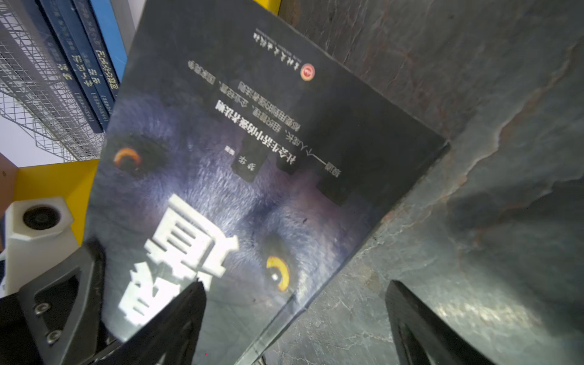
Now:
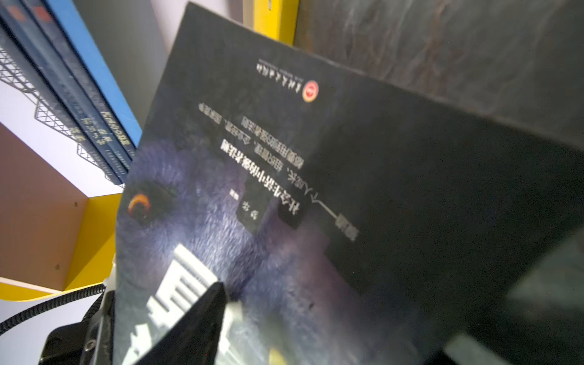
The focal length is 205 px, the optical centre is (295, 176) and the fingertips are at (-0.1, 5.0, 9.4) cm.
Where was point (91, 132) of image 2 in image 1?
[80, 71]
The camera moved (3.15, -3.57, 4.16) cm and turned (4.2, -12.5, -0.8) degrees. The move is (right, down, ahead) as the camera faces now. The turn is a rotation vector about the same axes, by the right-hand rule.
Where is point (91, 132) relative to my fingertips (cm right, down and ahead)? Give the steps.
In image 1: (80, 71)
Lens distortion: small
Corrected for the turn = (80, 71) rotated by (-4.2, 12.5, 0.8) degrees = (163, 103)
Disparity in x = 163 − 91 = 72 px
Pixels from centre = 163 − 295 = -132 px
Depth = (focal length × move right − pixels from centre × move ahead) / disparity = (205 × 3.15 − (-132) × 4.16) / 72 = (645.75 − (-549.12)) / 72 = 1194.87 / 72 = 16.6 cm
Right of the camera ≈ -16.5 cm
Down from the camera ≈ -3.3 cm
Offset = (right, down, depth) − fingertips = (-16.5, -3.3, 16.6) − (-0.1, 5.0, 9.4) = (-16.4, -8.3, 7.2) cm
Between the fingers? no
